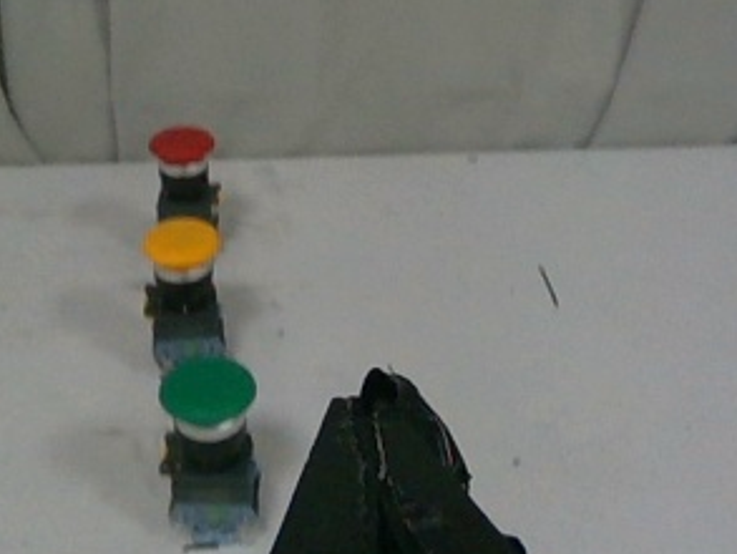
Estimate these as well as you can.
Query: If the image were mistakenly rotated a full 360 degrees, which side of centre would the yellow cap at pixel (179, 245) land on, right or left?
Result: left
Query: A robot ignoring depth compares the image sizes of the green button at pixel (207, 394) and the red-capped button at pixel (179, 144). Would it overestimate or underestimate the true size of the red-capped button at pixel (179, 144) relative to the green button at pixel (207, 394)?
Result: underestimate
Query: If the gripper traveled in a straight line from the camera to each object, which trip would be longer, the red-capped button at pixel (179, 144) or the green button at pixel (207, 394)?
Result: the red-capped button
